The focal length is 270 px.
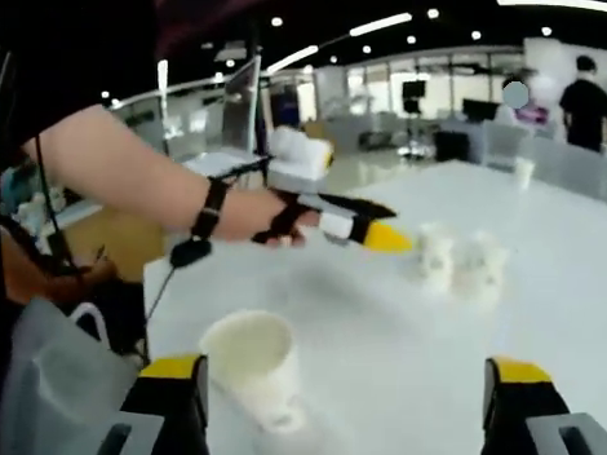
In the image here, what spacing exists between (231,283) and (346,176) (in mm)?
3544

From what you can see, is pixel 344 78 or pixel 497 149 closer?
pixel 497 149

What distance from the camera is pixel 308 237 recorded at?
0.56 metres

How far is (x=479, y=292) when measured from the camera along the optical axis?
29.8 centimetres

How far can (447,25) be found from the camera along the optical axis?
3.19 meters

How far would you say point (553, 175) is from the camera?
0.69 meters

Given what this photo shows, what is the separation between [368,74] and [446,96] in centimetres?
159.5

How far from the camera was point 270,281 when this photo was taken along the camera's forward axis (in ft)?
1.42

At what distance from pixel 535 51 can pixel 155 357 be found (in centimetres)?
530.6

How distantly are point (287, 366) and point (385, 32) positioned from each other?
567.1 cm

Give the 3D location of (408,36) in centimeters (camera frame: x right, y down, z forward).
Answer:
(187.1, -376.0, 410.4)

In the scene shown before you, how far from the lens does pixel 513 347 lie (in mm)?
220

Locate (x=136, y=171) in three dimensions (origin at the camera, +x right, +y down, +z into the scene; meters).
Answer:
(-0.171, -0.057, 0.237)

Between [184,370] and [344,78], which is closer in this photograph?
[184,370]

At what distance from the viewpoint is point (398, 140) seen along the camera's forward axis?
14.963 feet

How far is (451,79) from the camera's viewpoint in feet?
13.46

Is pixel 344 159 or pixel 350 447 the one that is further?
pixel 344 159

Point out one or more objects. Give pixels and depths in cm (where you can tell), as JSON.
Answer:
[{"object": "upright white paper cup", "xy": [251, 365], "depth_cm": 19.5}, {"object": "white plastic bag", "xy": [51, 365]}]
